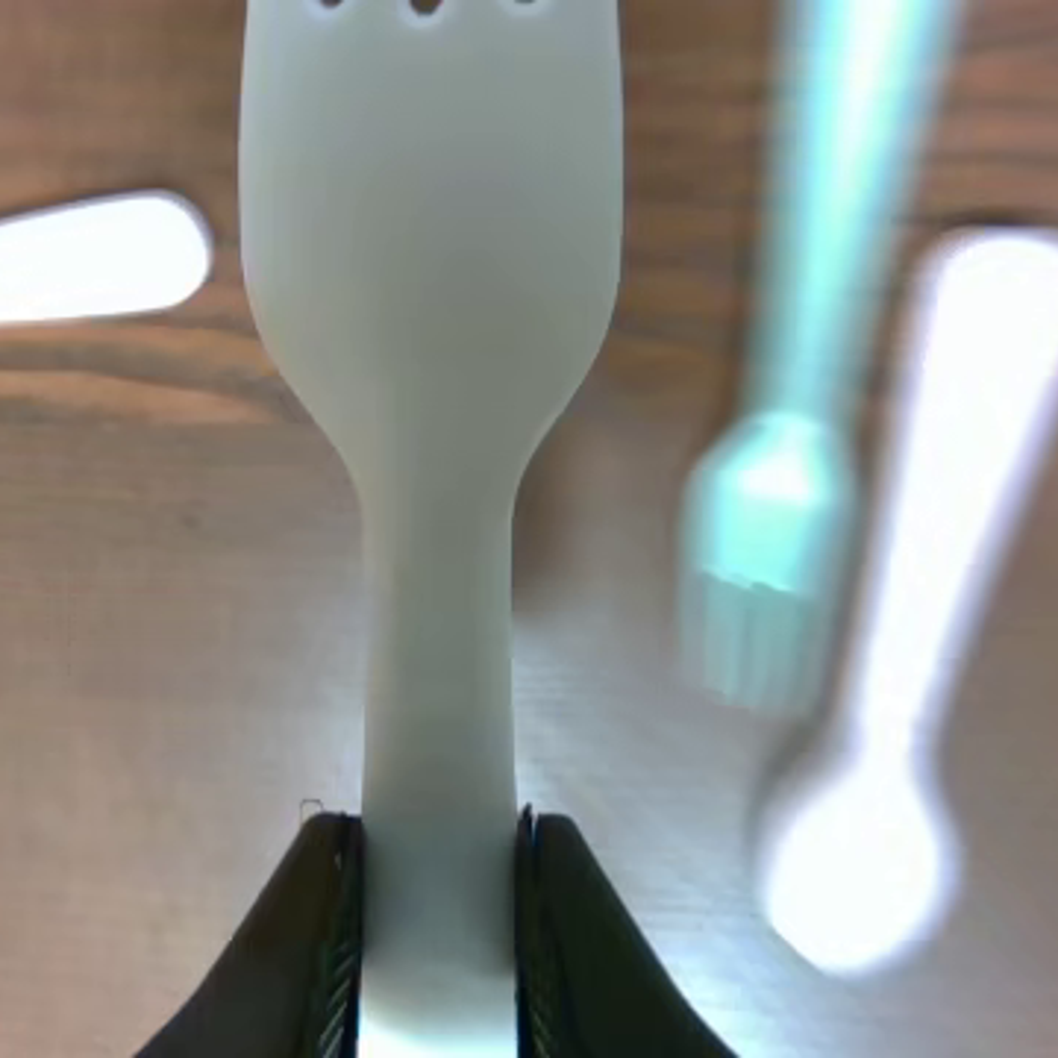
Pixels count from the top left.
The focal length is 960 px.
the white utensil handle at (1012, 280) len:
109 millimeters
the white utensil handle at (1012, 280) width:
30 millimeters
